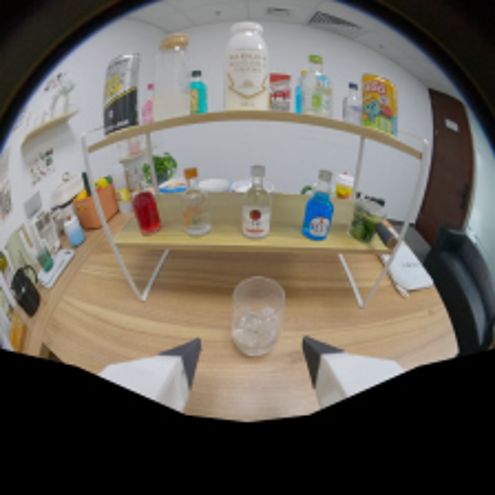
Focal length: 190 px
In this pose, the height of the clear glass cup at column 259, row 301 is 13.4 cm.
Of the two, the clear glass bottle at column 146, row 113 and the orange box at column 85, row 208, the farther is the orange box.
